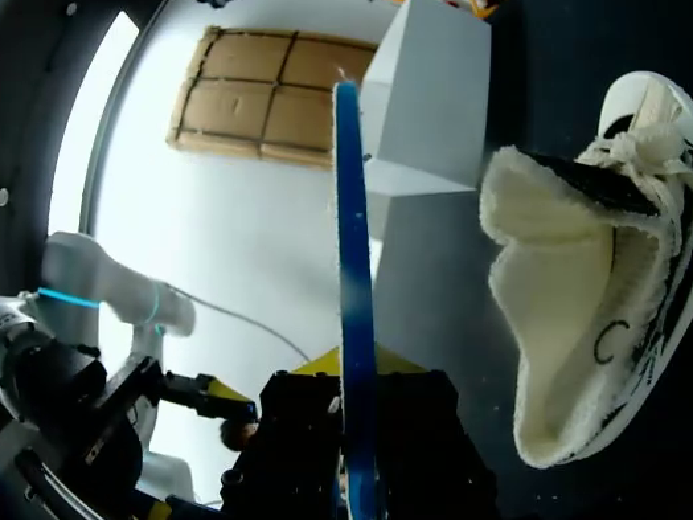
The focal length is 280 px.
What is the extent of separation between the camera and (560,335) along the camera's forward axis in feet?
0.429

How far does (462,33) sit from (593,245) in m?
0.362

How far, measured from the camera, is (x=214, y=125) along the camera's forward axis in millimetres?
1276

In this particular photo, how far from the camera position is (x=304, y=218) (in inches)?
59.80

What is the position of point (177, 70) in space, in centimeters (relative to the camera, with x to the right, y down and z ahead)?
(-114.2, -121.9, 127.9)

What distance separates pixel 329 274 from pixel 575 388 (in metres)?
1.500

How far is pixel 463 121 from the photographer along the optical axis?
1.013ft

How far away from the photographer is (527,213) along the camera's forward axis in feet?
0.360

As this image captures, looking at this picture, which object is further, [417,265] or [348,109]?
[417,265]

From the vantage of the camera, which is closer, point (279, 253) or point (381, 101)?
point (381, 101)

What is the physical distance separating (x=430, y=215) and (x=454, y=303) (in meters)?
0.180

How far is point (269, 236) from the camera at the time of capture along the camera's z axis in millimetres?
1508

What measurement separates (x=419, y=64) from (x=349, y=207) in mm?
328

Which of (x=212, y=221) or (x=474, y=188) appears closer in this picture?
(x=474, y=188)

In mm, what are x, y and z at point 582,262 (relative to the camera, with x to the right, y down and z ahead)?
(137, 4, 120)

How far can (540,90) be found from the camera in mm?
205

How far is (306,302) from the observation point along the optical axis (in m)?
1.603
